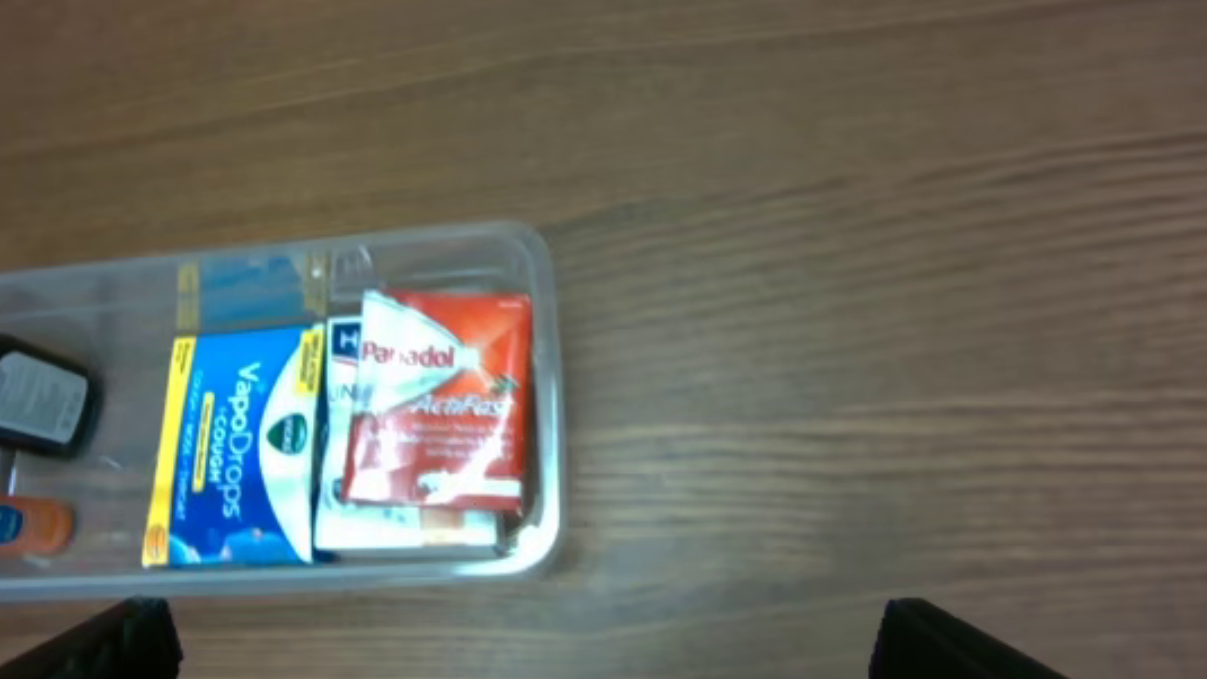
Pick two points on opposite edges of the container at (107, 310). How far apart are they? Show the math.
True size ~ 14.5 cm
Edges: (163, 259), (189, 594)
Size in pixels = sqrt((189 - 163)**2 + (594 - 259)**2) = 336 px
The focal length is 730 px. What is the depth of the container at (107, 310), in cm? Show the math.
Distance = focal length * true size / size in pixels = 730 * 14.5 / 336 = 31.5 cm
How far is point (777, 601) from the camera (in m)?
0.318
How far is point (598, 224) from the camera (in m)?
0.384
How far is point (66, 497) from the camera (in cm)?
39.0
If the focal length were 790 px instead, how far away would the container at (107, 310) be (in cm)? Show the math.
Distance = focal length * true size / size in pixels = 790 * 14.5 / 336 = 34.1 cm
